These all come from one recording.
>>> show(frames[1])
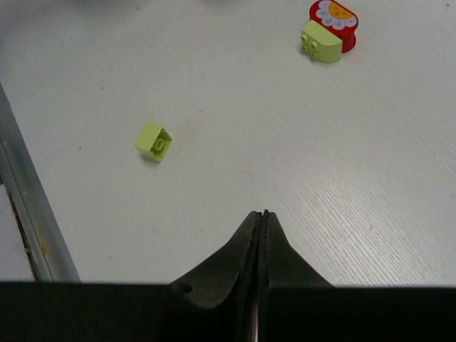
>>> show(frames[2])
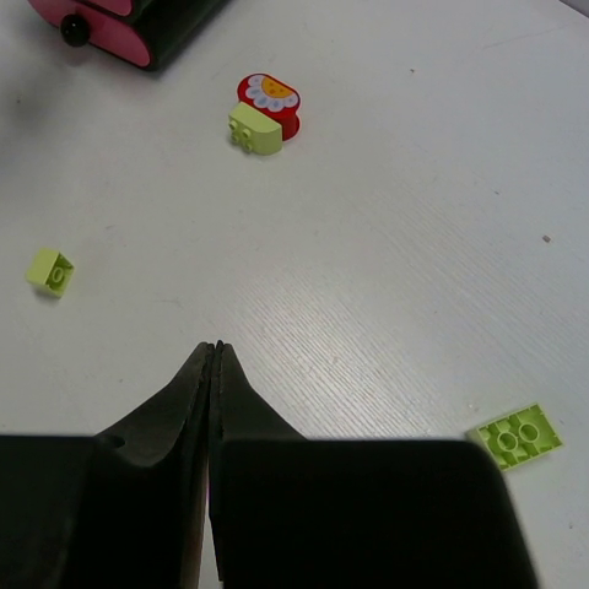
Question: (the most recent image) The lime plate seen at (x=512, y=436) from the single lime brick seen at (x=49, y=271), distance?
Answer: 37.0 cm

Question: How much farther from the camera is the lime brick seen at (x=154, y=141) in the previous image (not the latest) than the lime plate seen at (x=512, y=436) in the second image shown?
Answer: 7.7 cm

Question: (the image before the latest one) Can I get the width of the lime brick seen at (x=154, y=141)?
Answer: 3.6 cm

